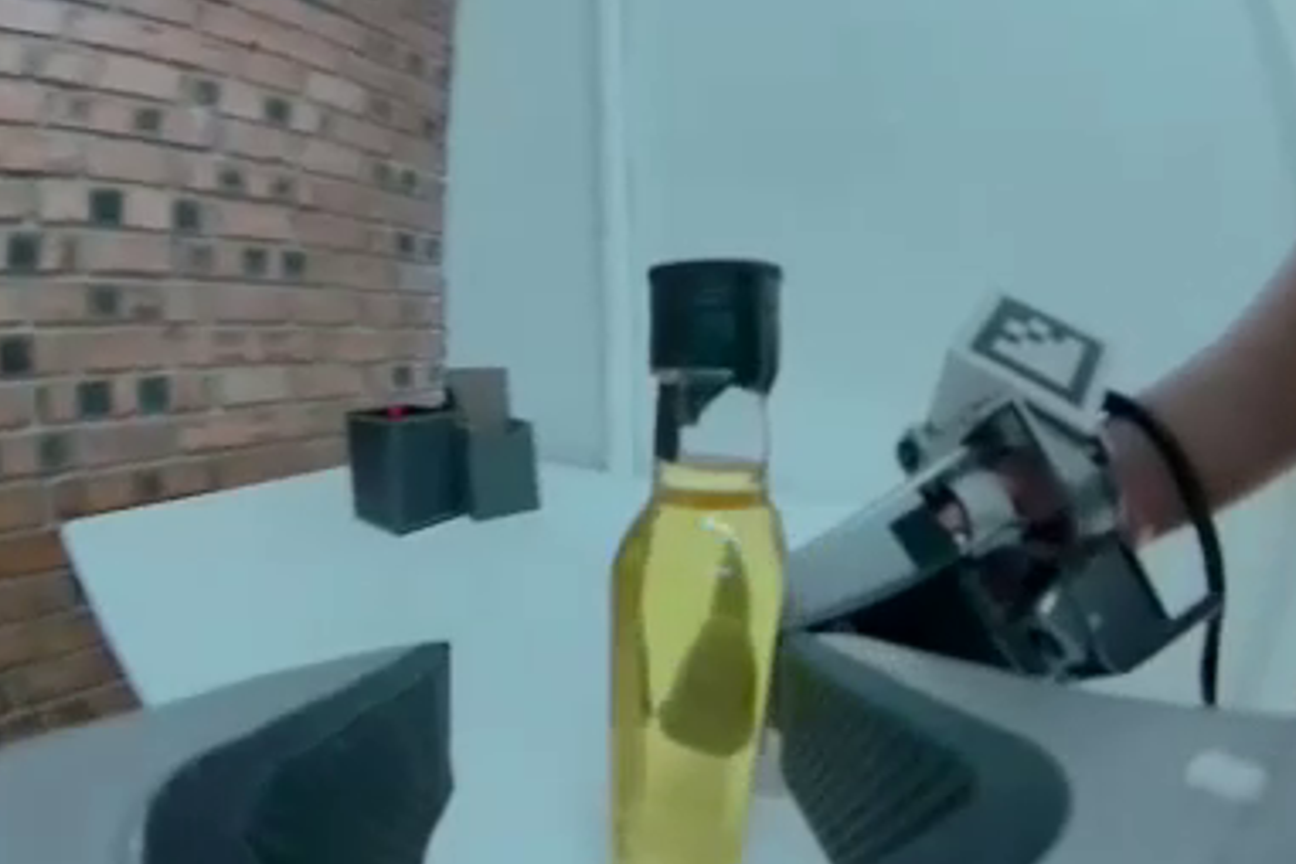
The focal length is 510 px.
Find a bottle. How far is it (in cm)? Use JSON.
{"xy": [695, 593], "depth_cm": 10.8}
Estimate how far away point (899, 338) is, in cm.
54.9
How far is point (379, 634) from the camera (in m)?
0.305
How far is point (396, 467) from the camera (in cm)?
45.9
